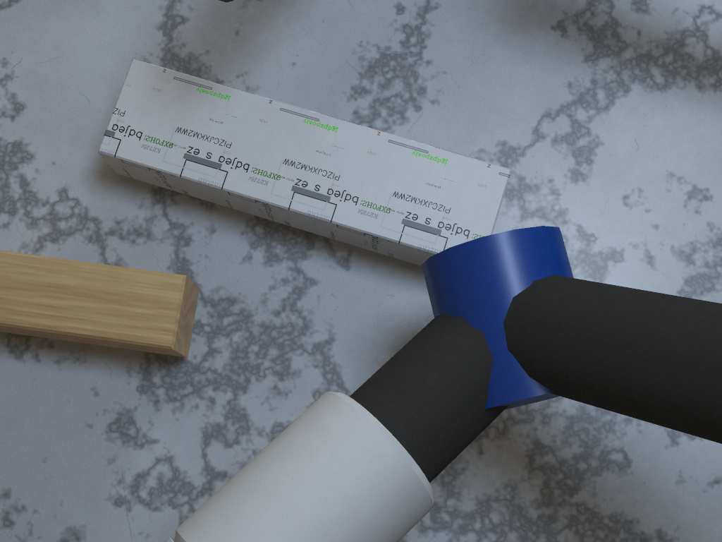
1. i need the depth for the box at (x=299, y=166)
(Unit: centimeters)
49.4 cm.
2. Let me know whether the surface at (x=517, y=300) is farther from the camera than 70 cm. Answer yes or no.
No.
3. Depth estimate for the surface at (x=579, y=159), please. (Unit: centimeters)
52.9 cm.
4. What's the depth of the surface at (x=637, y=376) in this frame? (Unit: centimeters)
34.9 cm.
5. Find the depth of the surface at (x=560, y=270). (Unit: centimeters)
41.2 cm.
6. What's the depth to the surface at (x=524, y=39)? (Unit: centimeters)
54.2 cm.
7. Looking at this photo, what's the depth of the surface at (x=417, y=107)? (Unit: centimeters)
53.7 cm.
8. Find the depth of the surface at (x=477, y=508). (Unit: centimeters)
50.0 cm.
